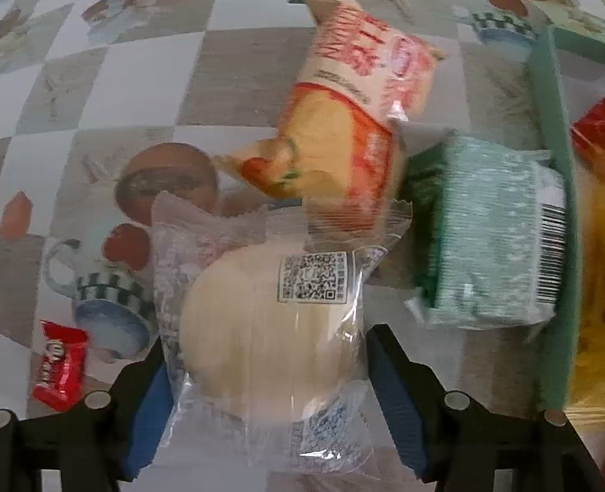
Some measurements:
Operator: Depth reading at the orange-and-white snack bag at pixel (342, 116), in centimetres? A rough figure will do.
Robot: That's 11 cm.
Operator: Is it more than 6.5 cm from the camera to the small red candy at pixel (59, 366)? Return a boolean.
Robot: true
Operator: Let me know the depth of the green tray at pixel (561, 116). Answer in centimetres. A rough figure will do.
Robot: Approximately 11 cm.
Operator: Looking at this photo, what's the depth of the green-and-white packet at pixel (482, 232), in centimetres? A rough figure will do.
Robot: The camera is 9 cm from the green-and-white packet at pixel (482, 232).
Operator: Give me the depth of the surface at (503, 85). Answer in centimetres. A rough figure will do.
Robot: 14 cm, roughly.
Operator: Which is the far one, the surface at (135, 14) or the surface at (200, 399)?
Robot: That would be the surface at (135, 14).
Operator: How far from the camera would you say the surface at (567, 118) is, in centimetres? A rough figure will do.
Robot: Roughly 10 cm from the viewpoint.
Operator: Measure the straight-line distance from the green-and-white packet at pixel (482, 232) to the orange-and-white snack bag at pixel (342, 116). Answer in centimetres. A rough figure will do.
Robot: It comes to 6 cm.
